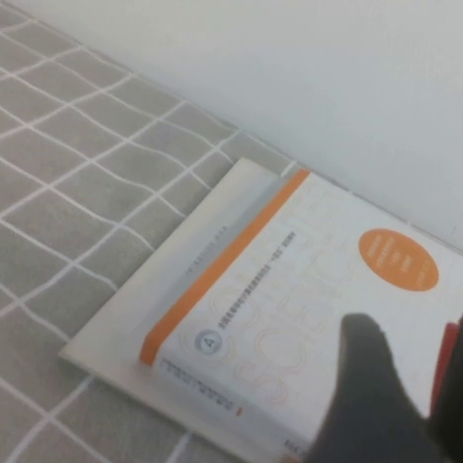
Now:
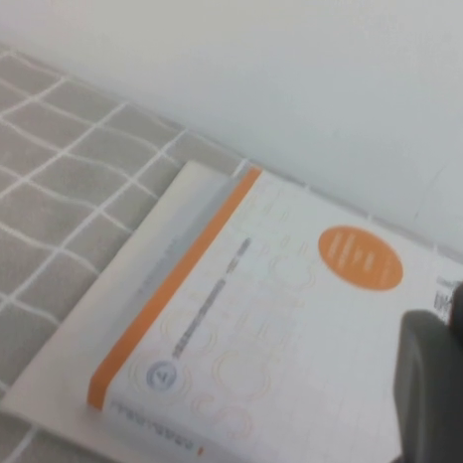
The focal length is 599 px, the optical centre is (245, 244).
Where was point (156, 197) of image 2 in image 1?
[209, 188]
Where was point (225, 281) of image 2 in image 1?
[269, 267]
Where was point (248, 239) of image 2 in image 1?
[293, 233]
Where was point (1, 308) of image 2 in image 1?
[66, 270]
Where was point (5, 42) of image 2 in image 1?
[79, 38]
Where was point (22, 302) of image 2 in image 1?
[85, 267]
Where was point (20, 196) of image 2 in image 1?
[87, 175]
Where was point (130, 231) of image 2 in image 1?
[184, 215]
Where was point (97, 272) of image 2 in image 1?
[153, 249]
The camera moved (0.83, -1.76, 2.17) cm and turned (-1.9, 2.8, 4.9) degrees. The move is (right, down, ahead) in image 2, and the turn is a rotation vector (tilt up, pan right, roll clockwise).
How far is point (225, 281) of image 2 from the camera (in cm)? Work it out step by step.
Same point in image 1: (269, 267)
Lens distortion: small
With the camera's turn undone = (269, 267) rotated by (1.9, -2.8, -4.9) degrees = (241, 246)
Shift in y = 246 - 281 = -35 px
Pixels from centre = 246 - 244 = 2 px
Depth = (focal length * move down - pixels from centre * move ahead) / shift = (599 * (-1.76) - 2 * 2.17) / (-35) = (-1054.24 - 4.34) / (-35) = -1058.58 / (-35) = 30.2 cm
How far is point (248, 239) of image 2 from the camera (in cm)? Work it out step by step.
Same point in image 1: (293, 233)
Lens distortion: small
With the camera's turn undone = (293, 233) rotated by (1.9, -2.8, -4.9) degrees = (262, 210)
Shift in y = 210 - 239 = -29 px
Pixels from centre = 210 - 244 = -34 px
Depth = (focal length * move down - pixels from centre * move ahead) / shift = (599 * (-1.76) - (-34) * 2.17) / (-29) = (-1054.24 - (-73.78)) / (-29) = -980.46 / (-29) = 33.8 cm
